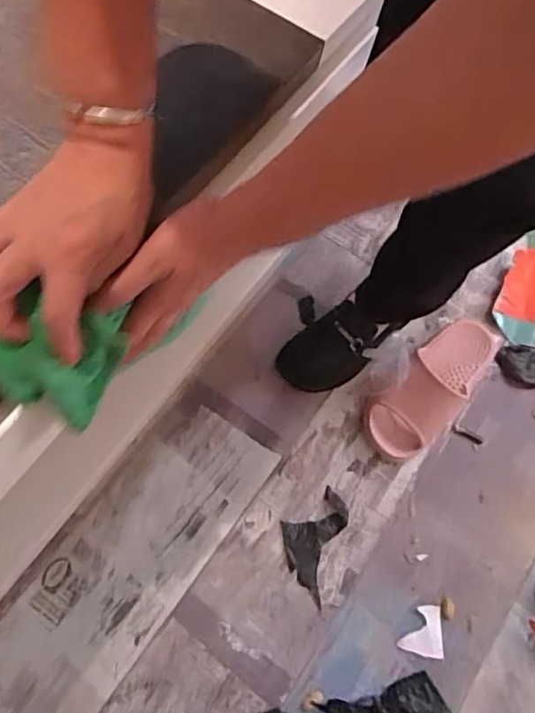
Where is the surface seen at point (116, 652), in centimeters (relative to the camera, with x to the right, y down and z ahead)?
(-19.1, 36.4, 73.1)

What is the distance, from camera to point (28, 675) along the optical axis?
2.329 feet

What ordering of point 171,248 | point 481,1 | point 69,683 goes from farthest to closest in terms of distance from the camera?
1. point 69,683
2. point 171,248
3. point 481,1

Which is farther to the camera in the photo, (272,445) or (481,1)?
(272,445)

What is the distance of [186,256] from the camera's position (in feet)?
1.196

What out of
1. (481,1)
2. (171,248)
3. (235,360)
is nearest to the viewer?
(481,1)

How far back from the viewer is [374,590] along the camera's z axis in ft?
2.574

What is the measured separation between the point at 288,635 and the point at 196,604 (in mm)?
121

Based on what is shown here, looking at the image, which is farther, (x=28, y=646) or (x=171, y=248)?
(x=28, y=646)

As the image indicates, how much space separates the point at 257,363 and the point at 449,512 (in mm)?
330

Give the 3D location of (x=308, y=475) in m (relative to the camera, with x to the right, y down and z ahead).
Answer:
(0.053, 0.163, 0.828)

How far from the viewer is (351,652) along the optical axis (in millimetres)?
759

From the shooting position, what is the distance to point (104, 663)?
2.381 ft

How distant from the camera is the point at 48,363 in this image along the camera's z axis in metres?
0.368

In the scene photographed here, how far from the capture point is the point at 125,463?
2.648 feet

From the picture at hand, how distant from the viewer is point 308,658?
75.2cm

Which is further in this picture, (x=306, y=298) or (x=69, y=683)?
(x=306, y=298)

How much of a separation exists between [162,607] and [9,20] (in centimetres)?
68.2

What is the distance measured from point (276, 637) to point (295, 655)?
30mm

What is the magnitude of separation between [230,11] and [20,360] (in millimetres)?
347

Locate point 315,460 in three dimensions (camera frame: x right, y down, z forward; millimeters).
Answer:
(64, 144, 835)

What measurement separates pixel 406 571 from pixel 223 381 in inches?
13.75

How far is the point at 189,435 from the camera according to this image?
0.830m
